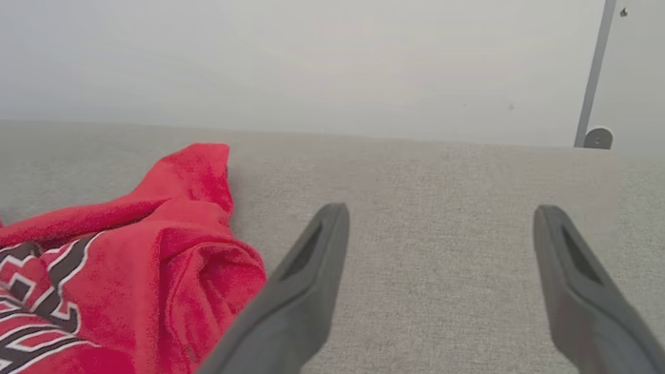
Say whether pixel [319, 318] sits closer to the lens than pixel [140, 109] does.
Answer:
yes
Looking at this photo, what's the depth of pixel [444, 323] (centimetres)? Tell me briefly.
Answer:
Roughly 27.2 cm from the viewpoint.
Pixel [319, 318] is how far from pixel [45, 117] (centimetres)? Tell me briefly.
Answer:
approx 85.8 cm
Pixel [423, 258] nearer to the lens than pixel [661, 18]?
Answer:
yes
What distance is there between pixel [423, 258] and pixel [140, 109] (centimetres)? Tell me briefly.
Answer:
Straight line: 59.2 cm.
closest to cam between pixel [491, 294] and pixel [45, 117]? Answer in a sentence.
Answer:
Pixel [491, 294] is closer.
